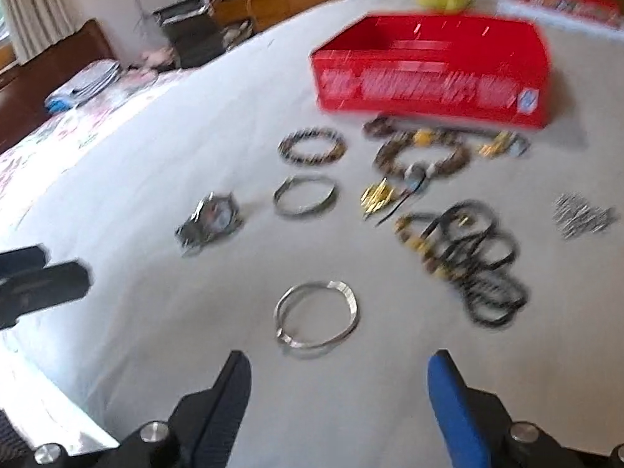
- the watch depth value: 10.9 inches
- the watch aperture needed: 1.2 inches
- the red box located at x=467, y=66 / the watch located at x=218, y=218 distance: 10.1 inches
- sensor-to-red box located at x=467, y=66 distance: 11.9 inches
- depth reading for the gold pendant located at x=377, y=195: 10.6 inches
